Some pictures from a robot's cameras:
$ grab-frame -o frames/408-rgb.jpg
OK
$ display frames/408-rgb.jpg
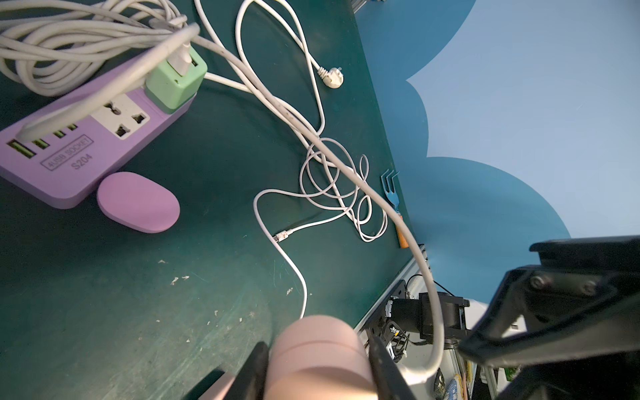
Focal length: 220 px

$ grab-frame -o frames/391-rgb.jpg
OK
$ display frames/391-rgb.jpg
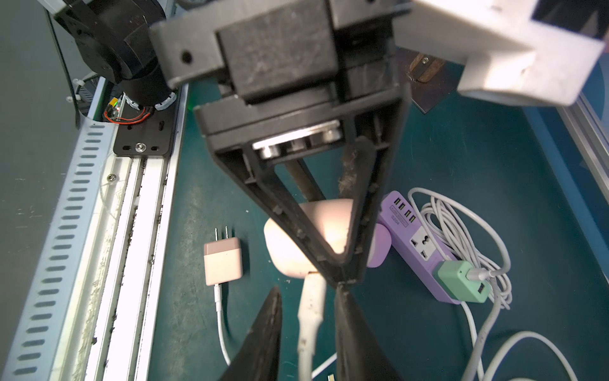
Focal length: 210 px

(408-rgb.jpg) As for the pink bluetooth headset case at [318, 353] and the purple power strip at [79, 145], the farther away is the purple power strip.
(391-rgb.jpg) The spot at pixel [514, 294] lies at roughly 33.8 centimeters from the camera.
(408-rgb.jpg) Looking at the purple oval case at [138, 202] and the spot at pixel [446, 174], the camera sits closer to the purple oval case at [138, 202].
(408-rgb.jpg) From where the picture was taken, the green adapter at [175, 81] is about 18.2 centimeters away.
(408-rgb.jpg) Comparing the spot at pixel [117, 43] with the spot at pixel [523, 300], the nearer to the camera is the spot at pixel [523, 300].
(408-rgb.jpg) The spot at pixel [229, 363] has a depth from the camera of 24.4 centimeters.
